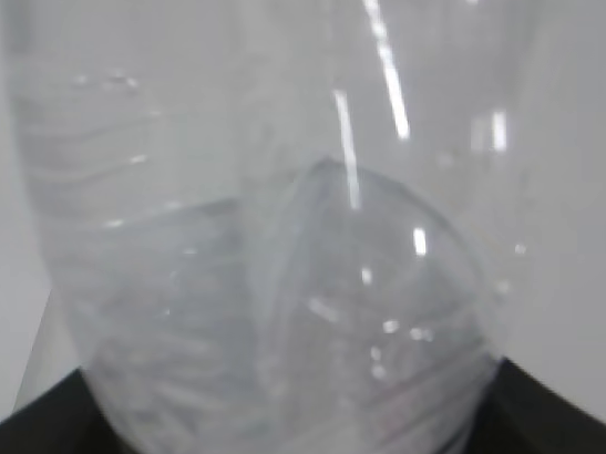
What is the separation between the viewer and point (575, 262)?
34.1 centimetres

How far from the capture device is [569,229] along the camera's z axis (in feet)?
1.123

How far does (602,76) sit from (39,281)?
18.33 inches

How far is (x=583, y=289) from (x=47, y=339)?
42.6 centimetres

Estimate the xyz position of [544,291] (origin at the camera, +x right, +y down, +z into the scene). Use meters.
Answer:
(0.152, 0.041, 0.346)

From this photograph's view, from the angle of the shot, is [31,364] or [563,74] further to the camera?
[31,364]

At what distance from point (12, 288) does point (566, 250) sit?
0.417 m

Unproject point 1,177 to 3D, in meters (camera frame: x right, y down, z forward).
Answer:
(-0.240, -0.039, 0.433)

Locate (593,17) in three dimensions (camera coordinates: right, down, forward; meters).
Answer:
(0.181, -0.131, 0.342)

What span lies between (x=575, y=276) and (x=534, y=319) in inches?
1.43

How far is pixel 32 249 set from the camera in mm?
473

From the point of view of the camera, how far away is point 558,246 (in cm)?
34.4

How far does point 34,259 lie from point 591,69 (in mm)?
453

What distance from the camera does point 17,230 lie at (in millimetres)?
452

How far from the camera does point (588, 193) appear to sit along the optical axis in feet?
1.113

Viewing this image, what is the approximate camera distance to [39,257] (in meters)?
0.467

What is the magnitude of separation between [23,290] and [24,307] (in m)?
0.014

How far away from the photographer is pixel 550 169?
34.6 cm

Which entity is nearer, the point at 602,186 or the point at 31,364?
the point at 602,186

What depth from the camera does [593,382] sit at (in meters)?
0.332
